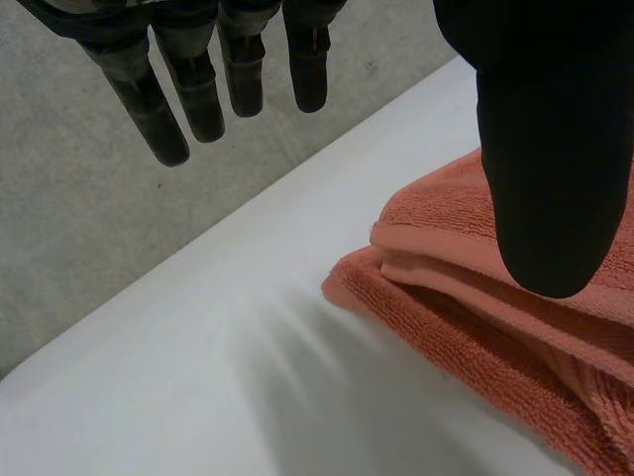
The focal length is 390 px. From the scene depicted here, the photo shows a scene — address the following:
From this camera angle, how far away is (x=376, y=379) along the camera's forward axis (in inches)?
8.09

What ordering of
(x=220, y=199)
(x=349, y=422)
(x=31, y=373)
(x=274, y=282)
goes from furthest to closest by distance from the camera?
1. (x=220, y=199)
2. (x=31, y=373)
3. (x=274, y=282)
4. (x=349, y=422)

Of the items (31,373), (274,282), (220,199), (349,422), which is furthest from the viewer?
(220,199)

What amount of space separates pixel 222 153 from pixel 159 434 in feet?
1.500

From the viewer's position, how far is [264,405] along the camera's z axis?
0.233 metres

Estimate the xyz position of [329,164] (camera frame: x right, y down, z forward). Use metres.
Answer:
(0.017, -0.117, 0.590)

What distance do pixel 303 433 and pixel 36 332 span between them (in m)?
0.555

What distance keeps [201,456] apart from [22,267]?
0.486 meters

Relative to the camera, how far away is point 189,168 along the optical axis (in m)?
0.610

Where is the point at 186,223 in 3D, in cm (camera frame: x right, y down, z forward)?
(-21.2, -2.9, 62.7)

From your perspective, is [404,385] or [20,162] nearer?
[404,385]

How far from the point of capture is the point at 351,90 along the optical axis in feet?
2.273

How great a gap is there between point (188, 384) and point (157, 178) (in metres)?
0.392

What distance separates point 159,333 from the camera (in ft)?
1.302

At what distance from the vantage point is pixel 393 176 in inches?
16.61

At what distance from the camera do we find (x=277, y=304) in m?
0.323

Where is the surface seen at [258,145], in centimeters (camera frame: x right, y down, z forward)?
(-10.0, -16.0, 64.7)

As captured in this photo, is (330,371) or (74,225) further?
(74,225)

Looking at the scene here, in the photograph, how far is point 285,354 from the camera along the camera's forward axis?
26.3cm

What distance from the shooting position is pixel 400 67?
72.2cm

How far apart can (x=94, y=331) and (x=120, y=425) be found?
0.255 meters

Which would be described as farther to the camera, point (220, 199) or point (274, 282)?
point (220, 199)

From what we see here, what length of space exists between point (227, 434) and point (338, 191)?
309 mm
